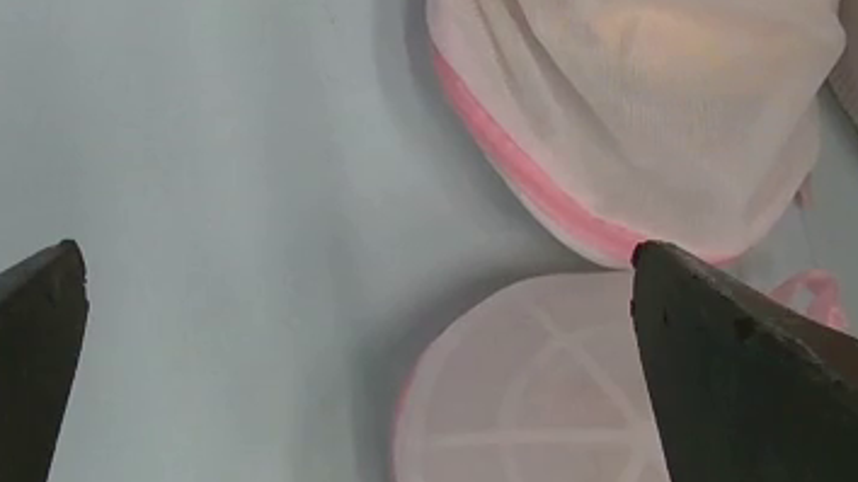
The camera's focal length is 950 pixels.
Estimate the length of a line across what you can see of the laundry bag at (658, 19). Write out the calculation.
True size ≈ 15.1 cm
Opposite edges: (427, 19), (837, 19)
Size in the image = 837 - 427 = 410 px
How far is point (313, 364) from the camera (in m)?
0.351
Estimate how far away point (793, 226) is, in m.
0.401
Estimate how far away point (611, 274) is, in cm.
34.8
